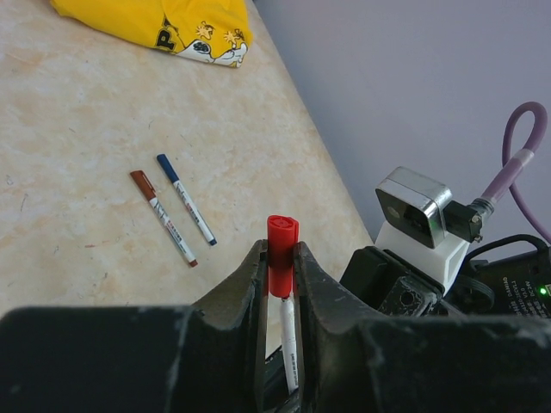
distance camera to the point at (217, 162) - 530 mm
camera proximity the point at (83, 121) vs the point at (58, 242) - the point at (58, 242)
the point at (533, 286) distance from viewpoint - 221 mm
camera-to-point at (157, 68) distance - 514 mm
